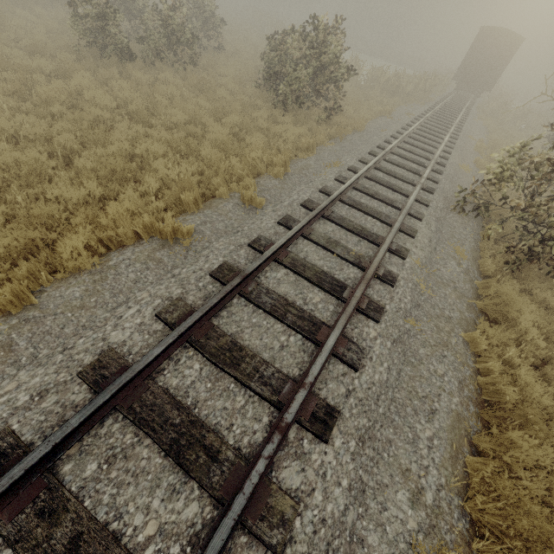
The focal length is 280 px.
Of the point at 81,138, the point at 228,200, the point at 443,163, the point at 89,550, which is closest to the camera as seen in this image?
the point at 89,550

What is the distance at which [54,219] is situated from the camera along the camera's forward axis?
15.2 ft

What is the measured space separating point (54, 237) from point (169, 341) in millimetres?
2925

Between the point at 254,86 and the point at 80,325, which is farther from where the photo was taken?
the point at 254,86

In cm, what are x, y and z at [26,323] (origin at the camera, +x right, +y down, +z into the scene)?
(-296, 55, 327)

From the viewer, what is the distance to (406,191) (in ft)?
25.9

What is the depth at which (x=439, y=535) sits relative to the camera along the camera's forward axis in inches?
108

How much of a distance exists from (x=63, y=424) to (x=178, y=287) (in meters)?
1.96

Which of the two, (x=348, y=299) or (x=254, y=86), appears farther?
(x=254, y=86)

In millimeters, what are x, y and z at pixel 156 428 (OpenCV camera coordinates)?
(-1157, 1447, 2654)

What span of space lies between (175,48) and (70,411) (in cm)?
1579

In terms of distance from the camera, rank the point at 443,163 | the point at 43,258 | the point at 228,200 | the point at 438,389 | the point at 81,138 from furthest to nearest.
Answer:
1. the point at 443,163
2. the point at 81,138
3. the point at 228,200
4. the point at 43,258
5. the point at 438,389

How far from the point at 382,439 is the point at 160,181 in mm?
6377

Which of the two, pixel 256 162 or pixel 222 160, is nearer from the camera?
pixel 222 160

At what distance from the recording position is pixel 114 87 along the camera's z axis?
9.91 meters

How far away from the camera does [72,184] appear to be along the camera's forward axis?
6.06 m

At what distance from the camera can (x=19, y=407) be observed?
259 centimetres

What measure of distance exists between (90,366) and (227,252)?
248 centimetres

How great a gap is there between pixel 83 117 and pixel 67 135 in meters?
1.00

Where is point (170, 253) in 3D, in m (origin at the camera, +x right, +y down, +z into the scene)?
(-1.72, -0.39, 4.49)

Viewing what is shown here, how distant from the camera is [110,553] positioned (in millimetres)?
2049

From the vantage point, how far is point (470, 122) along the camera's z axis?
18438 mm

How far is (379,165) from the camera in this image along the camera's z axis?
8836 mm
